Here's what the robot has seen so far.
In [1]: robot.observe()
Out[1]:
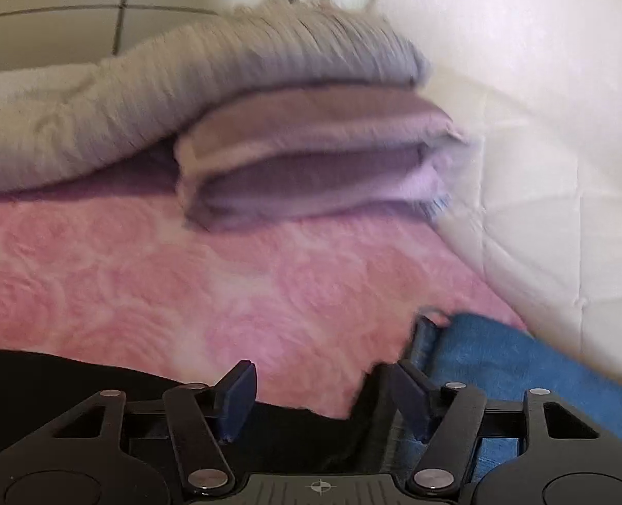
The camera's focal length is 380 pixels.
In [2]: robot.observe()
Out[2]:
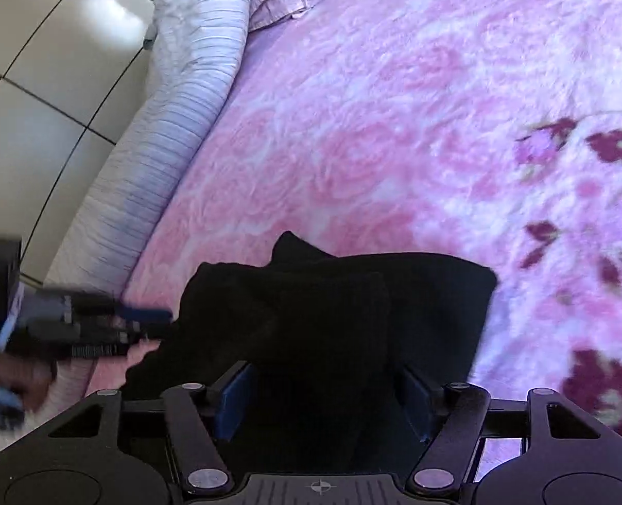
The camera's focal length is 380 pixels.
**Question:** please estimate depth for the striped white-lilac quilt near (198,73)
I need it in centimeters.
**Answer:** 69.2

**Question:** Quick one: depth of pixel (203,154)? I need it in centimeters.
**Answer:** 66.6

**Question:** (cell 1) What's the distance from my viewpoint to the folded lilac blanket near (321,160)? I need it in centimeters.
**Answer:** 52.9

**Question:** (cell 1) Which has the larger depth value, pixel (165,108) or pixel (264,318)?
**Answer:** pixel (165,108)

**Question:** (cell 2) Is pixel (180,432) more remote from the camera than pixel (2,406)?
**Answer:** no

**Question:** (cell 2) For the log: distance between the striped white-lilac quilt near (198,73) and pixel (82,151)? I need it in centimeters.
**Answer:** 140.9

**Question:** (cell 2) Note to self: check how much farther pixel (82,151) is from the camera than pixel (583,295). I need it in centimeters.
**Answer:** 154.7

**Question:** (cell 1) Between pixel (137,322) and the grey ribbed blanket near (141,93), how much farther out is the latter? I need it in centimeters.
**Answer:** 11.2

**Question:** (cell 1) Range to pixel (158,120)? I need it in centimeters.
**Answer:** 49.4

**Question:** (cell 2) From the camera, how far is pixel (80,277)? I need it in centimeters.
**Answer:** 63.5

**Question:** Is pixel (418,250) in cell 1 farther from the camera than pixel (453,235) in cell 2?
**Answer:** yes

